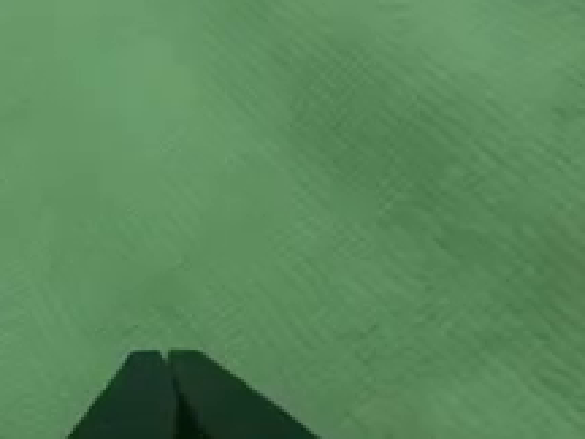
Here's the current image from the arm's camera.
- Could you estimate how far pixel x=247, y=136 is from the camera? Roughly is fine. Use a full sentence.
- From where the picture was taken, pixel x=247, y=136 is about 16 centimeters away.
- Distance between pixel x=66, y=60 and pixel x=247, y=136 please
Roughly is fine. Use a full sentence.
- A straight line from pixel x=66, y=60 to pixel x=247, y=136 would be 5 centimeters long.
- Which is closest to the camera between pixel x=66, y=60 and pixel x=483, y=434? Use a full sentence.
- Looking at pixel x=66, y=60 and pixel x=483, y=434, what sits nearer the lens is pixel x=483, y=434.
- For my depth test, please say which of pixel x=450, y=312 and pixel x=139, y=28 is the farther object. Use a full sentence.
- When pixel x=450, y=312 and pixel x=139, y=28 are compared by camera distance, the farther is pixel x=139, y=28.
